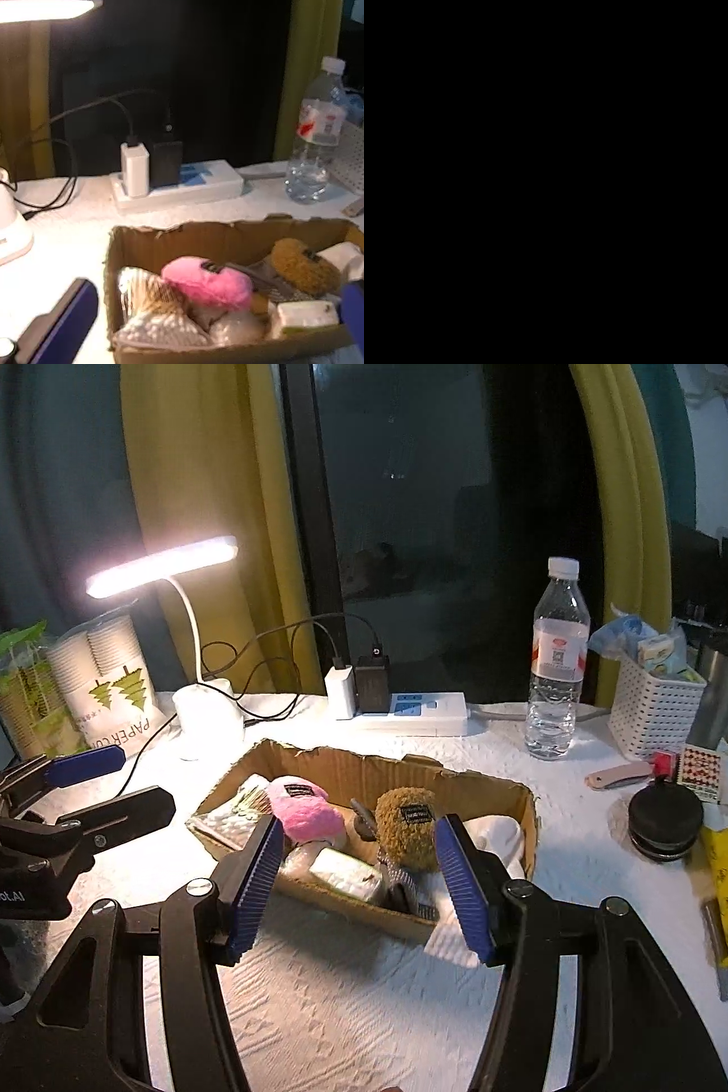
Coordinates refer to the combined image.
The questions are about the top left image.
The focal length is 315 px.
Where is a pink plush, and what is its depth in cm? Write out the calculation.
Pixel: (210, 280)
Edges: (163, 267), (251, 299)
Span in pixels = sqrt((251 - 163)^2 + (299 - 267)^2) = 94 px
Physical span ≈ 7.4 cm
Depth = focal length * physical span / span in pixels = 315 * 7.4 / 94 = 24.8 cm
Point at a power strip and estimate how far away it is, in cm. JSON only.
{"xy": [183, 188], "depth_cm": 42.9}
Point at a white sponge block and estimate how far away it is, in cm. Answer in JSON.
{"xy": [307, 316], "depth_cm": 22.1}
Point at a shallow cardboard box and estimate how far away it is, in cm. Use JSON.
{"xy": [220, 361], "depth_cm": 21.2}
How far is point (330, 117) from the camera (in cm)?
40.3
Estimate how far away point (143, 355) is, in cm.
18.3
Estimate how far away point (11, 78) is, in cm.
43.1
